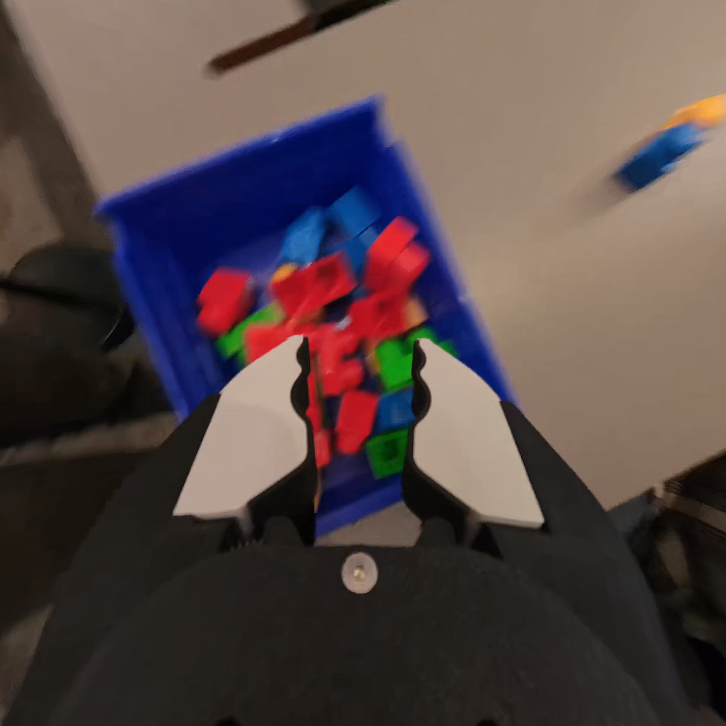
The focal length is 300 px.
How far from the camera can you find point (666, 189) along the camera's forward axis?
0.326 m

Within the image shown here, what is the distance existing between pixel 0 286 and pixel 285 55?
0.971 meters

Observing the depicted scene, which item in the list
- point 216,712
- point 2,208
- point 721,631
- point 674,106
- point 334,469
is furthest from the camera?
point 2,208

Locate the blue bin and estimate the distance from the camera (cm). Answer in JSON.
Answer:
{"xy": [251, 184], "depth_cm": 24.3}

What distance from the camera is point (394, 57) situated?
1.057 ft

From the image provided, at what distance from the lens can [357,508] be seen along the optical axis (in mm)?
259

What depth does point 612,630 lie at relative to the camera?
0.047m

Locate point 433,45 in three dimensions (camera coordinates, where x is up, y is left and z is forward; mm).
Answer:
(337, -74, 324)

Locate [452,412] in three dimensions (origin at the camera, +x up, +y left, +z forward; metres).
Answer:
(-0.014, -0.026, 0.087)

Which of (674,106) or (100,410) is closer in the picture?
(674,106)

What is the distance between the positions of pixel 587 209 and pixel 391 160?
0.780 feet

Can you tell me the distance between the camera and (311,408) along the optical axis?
253mm

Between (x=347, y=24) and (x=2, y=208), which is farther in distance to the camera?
(x=2, y=208)

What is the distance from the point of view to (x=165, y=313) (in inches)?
8.90

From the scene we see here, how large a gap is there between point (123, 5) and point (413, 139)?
0.330 metres

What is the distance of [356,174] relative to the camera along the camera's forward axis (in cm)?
27.7

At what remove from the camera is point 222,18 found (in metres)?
0.318

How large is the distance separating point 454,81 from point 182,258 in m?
0.334
